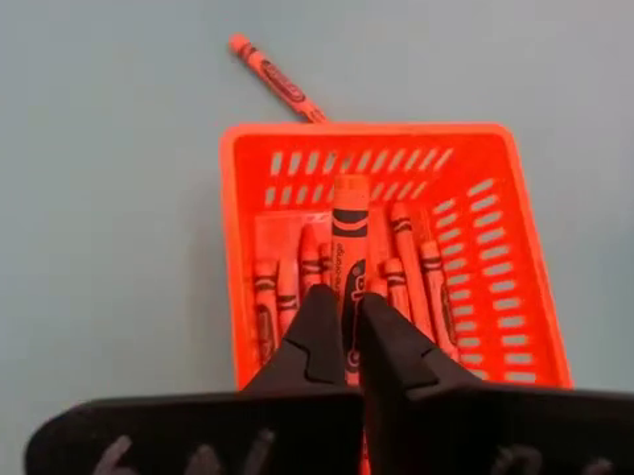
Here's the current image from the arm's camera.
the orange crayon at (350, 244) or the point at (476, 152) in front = orange crayon at (350, 244)
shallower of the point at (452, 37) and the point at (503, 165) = point at (503, 165)
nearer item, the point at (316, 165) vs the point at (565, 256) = point at (316, 165)
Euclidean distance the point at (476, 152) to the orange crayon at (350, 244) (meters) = 0.10
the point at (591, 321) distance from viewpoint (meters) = 0.22
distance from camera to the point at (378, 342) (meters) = 0.08
